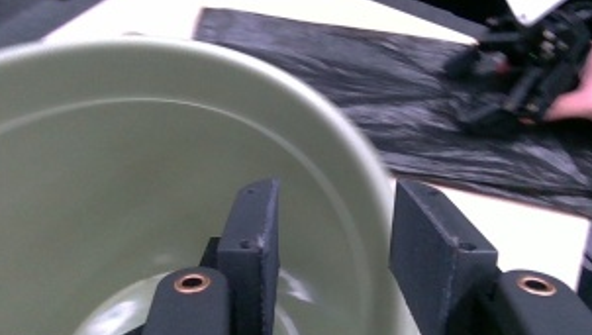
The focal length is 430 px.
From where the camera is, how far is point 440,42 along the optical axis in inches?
20.38

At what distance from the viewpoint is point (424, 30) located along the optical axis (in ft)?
1.77

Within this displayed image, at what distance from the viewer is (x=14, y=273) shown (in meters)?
0.21

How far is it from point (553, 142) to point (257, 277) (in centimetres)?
44.1

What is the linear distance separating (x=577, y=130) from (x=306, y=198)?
369mm

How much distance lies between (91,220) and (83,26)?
383 mm

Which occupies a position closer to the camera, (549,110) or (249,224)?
(249,224)

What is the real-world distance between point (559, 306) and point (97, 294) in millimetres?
245

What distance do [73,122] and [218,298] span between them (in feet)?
0.58

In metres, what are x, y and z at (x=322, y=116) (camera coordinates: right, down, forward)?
(0.011, -0.022, 0.184)

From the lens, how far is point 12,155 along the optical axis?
197 millimetres

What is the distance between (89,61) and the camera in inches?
7.66

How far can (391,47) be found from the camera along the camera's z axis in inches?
20.05

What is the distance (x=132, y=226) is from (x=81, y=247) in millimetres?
28

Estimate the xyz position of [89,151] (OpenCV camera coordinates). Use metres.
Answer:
(-0.104, -0.008, 0.216)

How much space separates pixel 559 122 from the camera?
0.44 metres

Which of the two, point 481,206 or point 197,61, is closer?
point 197,61

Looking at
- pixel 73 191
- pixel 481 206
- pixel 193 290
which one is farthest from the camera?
pixel 481 206

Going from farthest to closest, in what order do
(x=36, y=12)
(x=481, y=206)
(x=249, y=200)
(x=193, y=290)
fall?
(x=36, y=12) > (x=481, y=206) > (x=249, y=200) > (x=193, y=290)

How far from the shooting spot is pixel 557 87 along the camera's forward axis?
0.39m

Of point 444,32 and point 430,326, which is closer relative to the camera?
point 430,326

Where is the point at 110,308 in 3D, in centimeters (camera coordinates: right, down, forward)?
(-10.9, 8.3, 24.6)

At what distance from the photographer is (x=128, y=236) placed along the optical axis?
0.24 m
